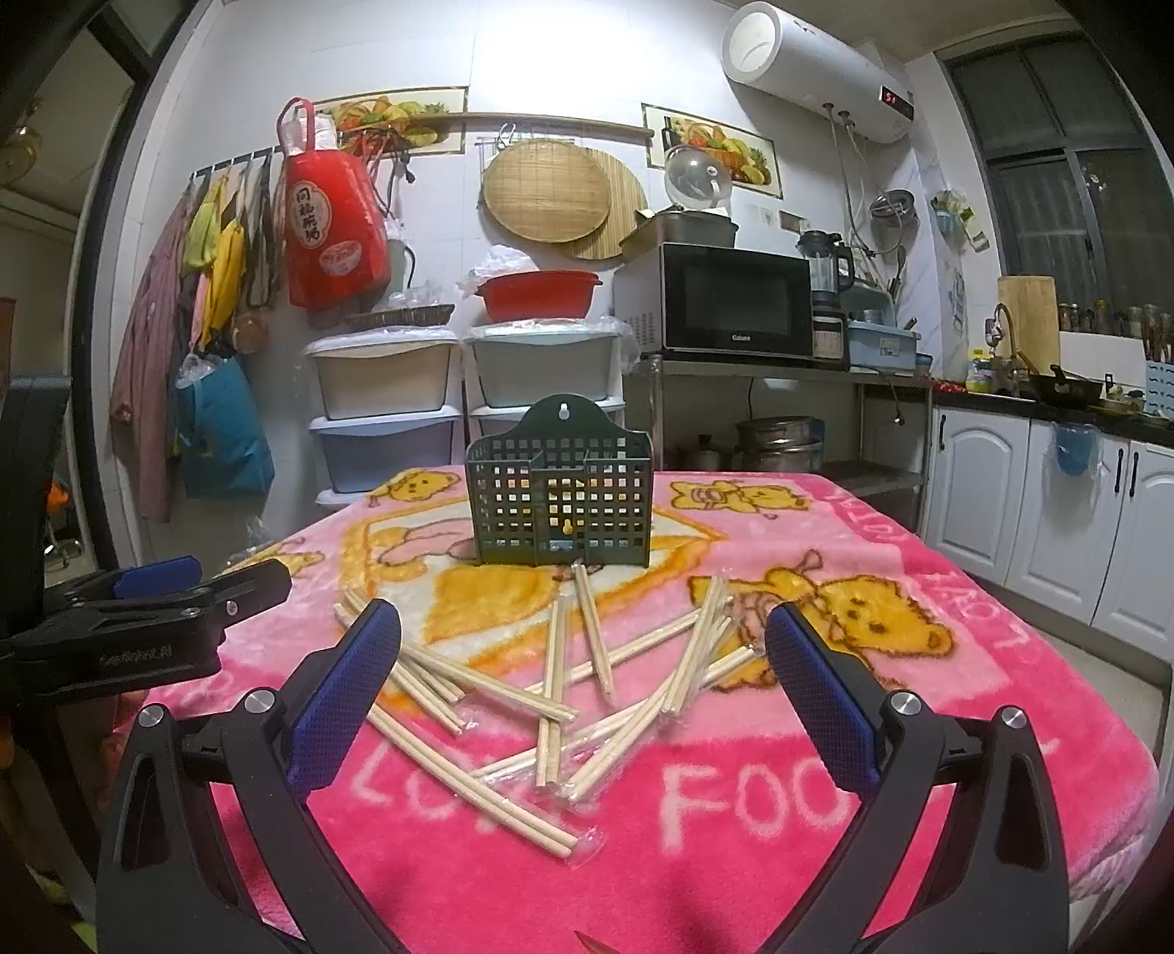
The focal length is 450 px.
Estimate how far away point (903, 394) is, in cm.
141.3
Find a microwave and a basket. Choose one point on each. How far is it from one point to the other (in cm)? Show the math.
Microwave: pixel (690, 299), depth ≈ 95.7 cm
Basket: pixel (560, 488), depth ≈ 41.8 cm
Gap in the image plane ≈ 50.2 cm
Depth gap = 95.7 - 41.8 = 53.9 cm
Straight-line distance = sqrt(gap in the image plane^2 + depth gap^2) = sqrt(50.2^2 + 53.9^2) = 73.7 cm
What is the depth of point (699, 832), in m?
0.142
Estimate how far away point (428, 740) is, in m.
0.202
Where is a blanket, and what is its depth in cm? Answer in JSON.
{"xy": [723, 816], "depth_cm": 14.9}
